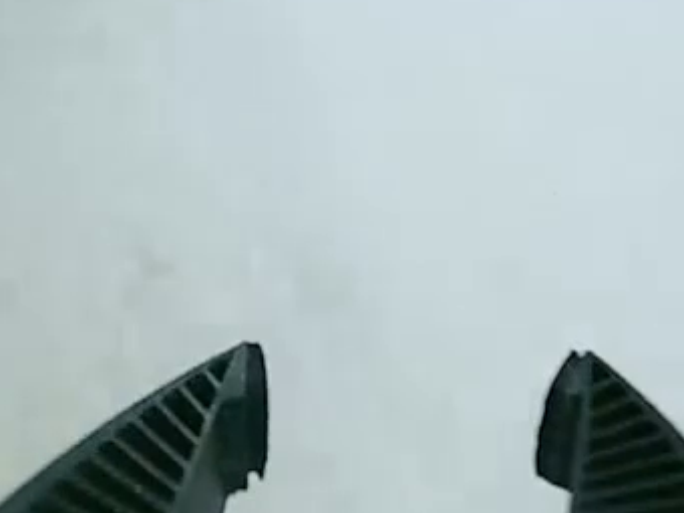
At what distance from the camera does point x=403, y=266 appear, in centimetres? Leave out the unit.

36.0

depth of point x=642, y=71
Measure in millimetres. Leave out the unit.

411

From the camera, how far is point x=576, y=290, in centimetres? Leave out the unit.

35.8

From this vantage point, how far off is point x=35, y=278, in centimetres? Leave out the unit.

35.0

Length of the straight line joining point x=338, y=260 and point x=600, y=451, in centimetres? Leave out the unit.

25.9

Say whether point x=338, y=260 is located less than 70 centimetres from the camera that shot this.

Yes.

